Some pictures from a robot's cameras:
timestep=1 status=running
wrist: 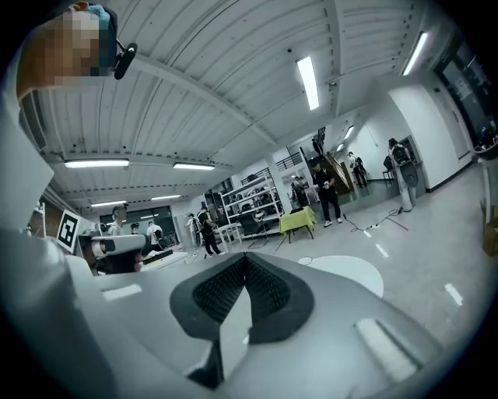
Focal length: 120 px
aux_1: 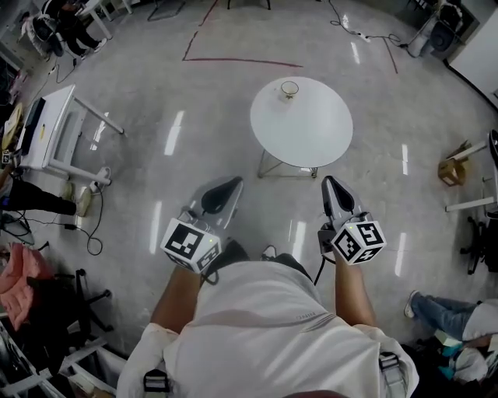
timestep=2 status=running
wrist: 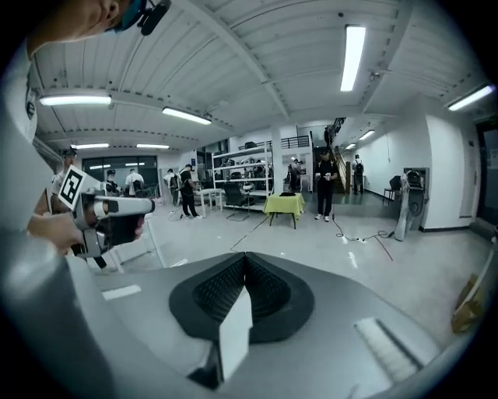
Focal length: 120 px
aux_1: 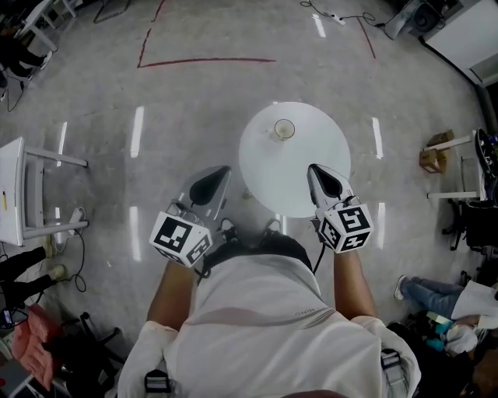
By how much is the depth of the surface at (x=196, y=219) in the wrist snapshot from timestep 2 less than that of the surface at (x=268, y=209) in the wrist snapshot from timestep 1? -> 1.33 m.
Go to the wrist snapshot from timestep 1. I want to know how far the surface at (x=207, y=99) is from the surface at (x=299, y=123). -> Approximately 3.67 m.
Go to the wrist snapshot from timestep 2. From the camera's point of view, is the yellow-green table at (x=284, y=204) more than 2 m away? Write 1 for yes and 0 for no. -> 1
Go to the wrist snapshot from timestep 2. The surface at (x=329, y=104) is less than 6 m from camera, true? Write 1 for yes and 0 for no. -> 1
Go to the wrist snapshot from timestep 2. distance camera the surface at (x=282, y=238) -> Approximately 2.66 m.
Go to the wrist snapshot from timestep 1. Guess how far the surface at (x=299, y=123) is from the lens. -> Approximately 3.95 m.
